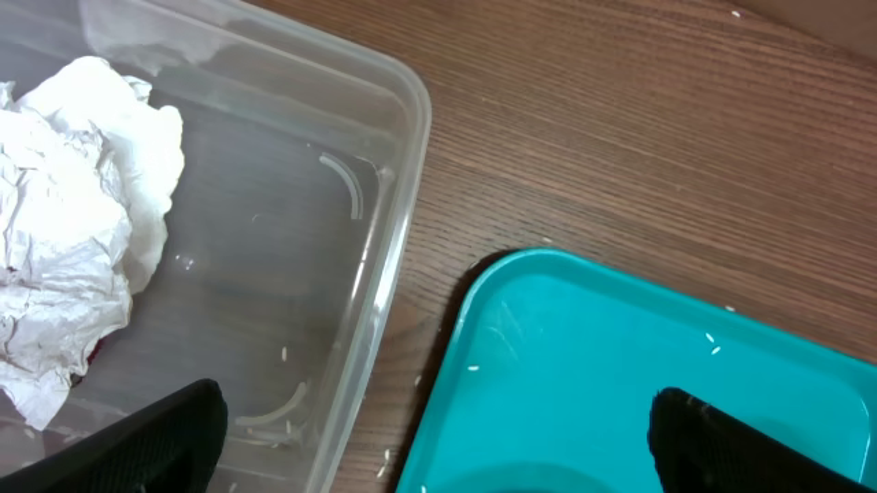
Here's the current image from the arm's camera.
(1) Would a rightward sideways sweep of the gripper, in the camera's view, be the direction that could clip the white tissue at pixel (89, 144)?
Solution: no
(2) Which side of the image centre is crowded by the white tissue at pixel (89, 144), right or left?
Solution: left
